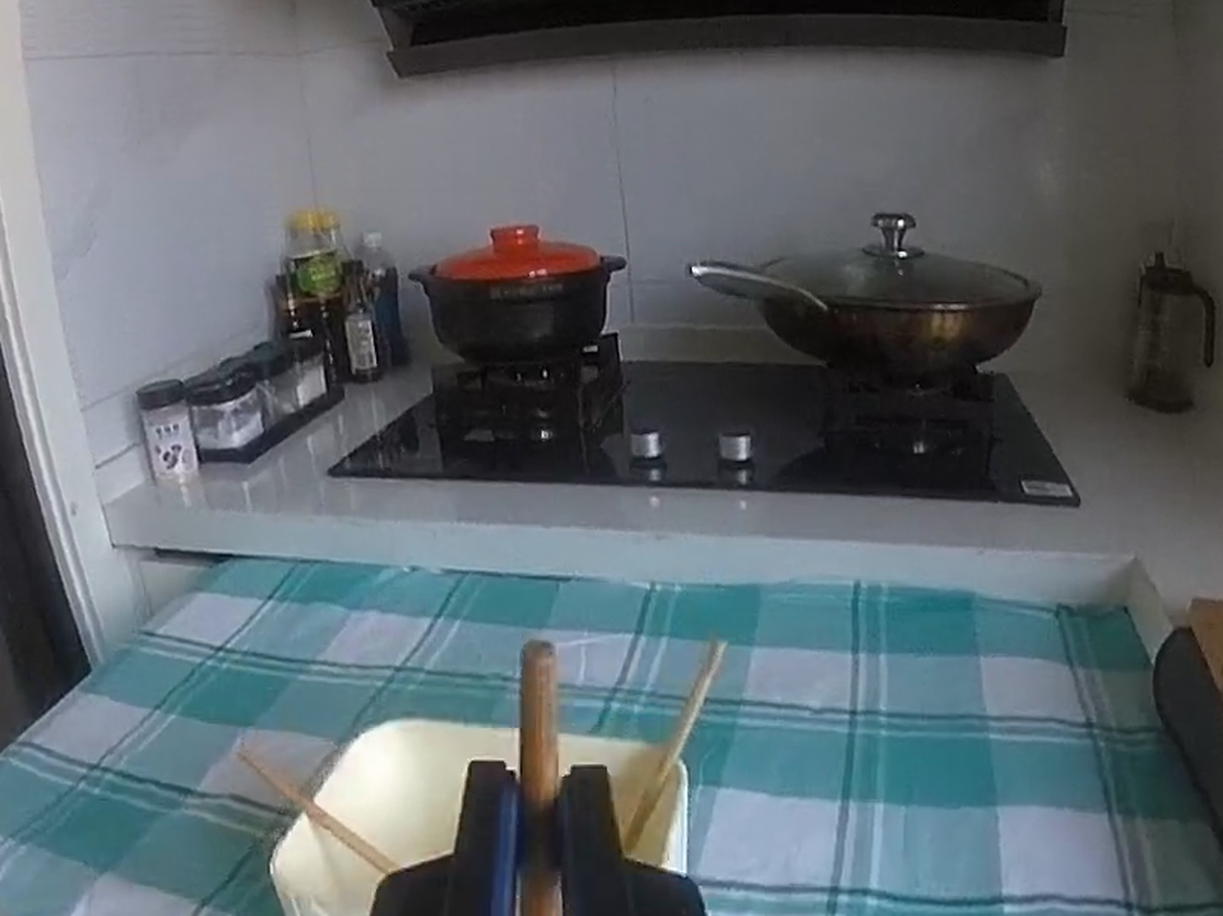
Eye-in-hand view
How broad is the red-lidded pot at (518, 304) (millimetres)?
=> approximately 199 millimeters
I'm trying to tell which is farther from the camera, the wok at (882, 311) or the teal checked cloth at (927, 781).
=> the wok
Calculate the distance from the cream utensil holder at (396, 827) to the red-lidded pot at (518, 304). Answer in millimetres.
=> approximately 678 millimeters
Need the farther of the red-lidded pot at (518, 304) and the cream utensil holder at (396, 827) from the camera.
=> the red-lidded pot
